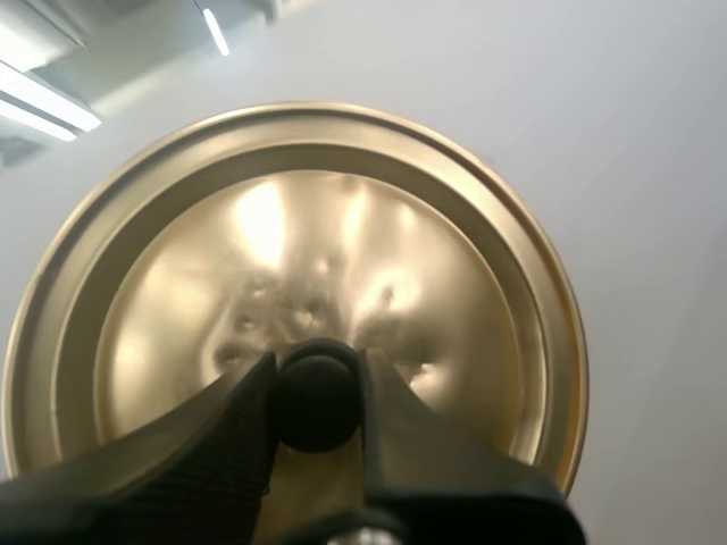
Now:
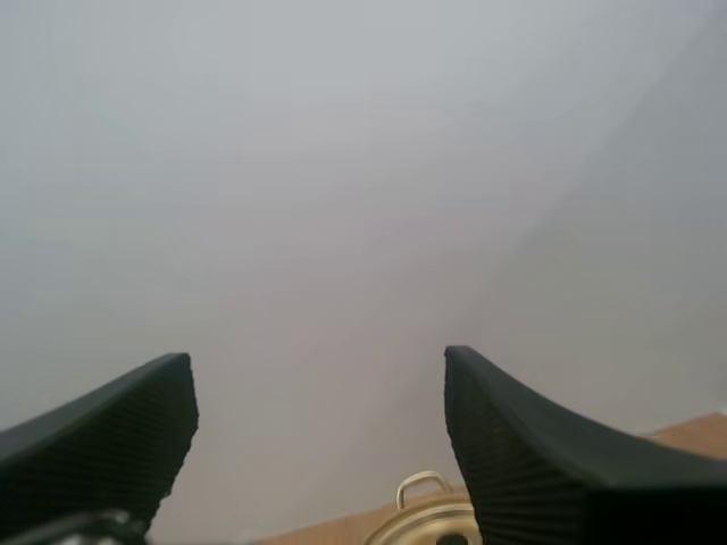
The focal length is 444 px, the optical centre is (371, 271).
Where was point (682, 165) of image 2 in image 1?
out of view
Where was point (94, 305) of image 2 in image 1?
out of view
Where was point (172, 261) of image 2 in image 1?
out of view
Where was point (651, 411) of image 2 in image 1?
out of view
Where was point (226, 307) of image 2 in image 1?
out of view
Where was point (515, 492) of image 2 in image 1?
on the gripper
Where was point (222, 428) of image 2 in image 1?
out of view
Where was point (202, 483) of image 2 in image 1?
out of view
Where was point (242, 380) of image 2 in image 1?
out of view
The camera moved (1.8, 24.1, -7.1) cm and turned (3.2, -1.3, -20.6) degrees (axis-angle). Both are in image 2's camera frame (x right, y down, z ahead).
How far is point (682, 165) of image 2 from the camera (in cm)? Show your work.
Same point in image 1: out of view, so can't triangulate
Depth ≈ 51.2 cm
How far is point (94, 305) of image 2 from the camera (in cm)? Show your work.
Same point in image 1: out of view, so can't triangulate
Depth ≈ 45.6 cm
